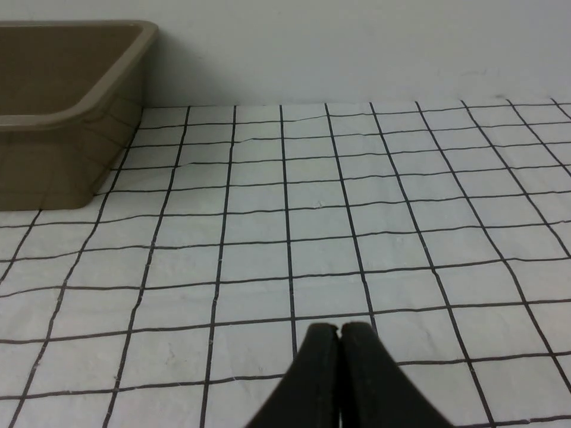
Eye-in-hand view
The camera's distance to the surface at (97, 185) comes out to 454 mm.
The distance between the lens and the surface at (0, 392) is 298 mm.
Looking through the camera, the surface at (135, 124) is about 547 mm away.
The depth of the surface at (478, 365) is 293 mm.
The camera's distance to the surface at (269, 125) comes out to 551 mm.
